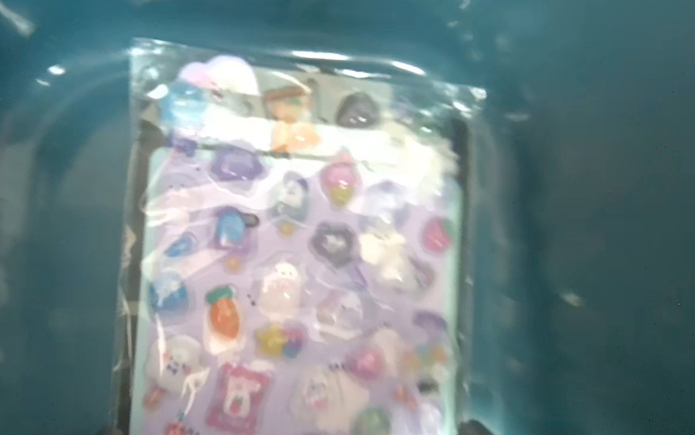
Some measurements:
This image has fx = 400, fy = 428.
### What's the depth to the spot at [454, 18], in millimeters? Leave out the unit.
106

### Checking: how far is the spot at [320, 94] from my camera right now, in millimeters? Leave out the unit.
110

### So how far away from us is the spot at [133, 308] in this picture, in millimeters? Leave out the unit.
103

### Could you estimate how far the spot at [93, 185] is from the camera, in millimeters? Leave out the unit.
96

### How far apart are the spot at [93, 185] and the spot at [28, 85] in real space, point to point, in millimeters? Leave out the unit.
26

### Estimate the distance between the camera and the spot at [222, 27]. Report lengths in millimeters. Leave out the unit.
100

